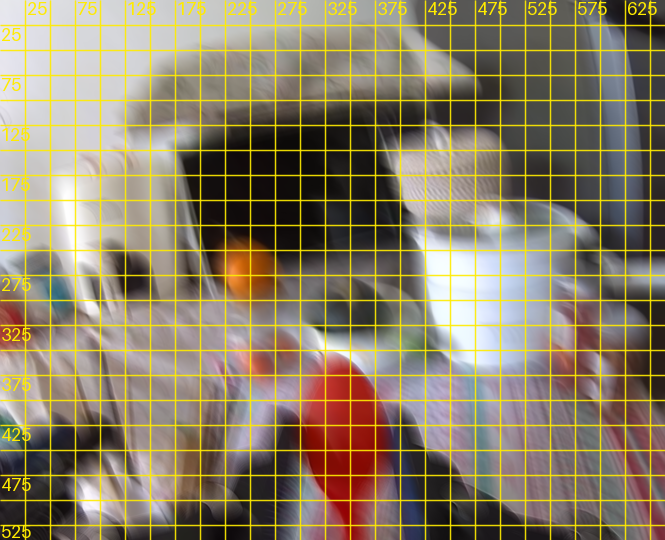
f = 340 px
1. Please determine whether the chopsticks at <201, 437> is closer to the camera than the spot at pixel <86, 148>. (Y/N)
Y
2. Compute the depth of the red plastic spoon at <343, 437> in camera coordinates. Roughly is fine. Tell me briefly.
Depth: 4 inches.
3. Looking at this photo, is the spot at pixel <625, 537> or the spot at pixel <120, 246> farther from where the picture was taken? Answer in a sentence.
The spot at pixel <120, 246> lies farther out.
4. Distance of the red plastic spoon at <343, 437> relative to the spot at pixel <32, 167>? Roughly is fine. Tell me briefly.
Approximately 41 inches.
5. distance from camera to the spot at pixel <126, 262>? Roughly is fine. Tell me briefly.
26 inches or so.
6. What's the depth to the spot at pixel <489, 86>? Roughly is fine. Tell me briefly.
30 inches, roughly.
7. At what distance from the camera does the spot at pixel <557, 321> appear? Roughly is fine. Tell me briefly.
About 16 inches.
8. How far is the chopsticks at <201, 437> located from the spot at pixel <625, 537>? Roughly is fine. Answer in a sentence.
The distance is about 14 inches.
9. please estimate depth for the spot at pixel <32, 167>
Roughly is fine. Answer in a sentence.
It's roughly 30 inches from the lens.
